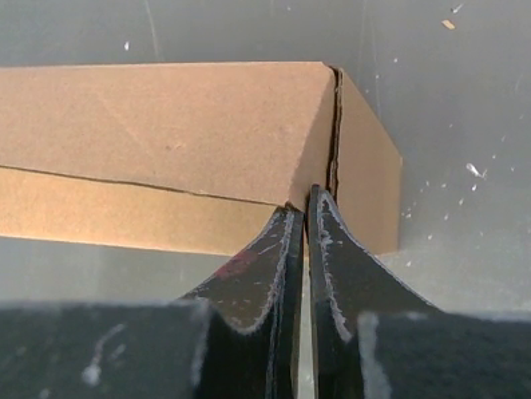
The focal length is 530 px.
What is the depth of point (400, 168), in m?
0.33
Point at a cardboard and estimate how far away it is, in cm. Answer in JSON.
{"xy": [174, 155], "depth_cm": 16.9}
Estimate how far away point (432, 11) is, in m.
0.35
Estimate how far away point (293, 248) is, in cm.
10.1
